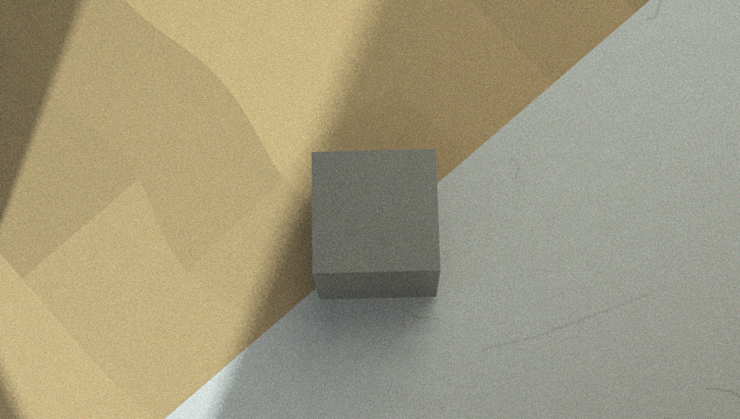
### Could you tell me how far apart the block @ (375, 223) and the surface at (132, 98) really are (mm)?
Just about 113 mm.

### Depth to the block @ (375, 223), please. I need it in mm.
It's about 411 mm away.

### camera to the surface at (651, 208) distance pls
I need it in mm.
I'd say 452 mm.

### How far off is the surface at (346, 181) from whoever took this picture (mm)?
I'd estimate 415 mm.

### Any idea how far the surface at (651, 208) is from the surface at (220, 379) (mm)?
~161 mm

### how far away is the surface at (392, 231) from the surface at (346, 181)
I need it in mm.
My estimate is 22 mm.

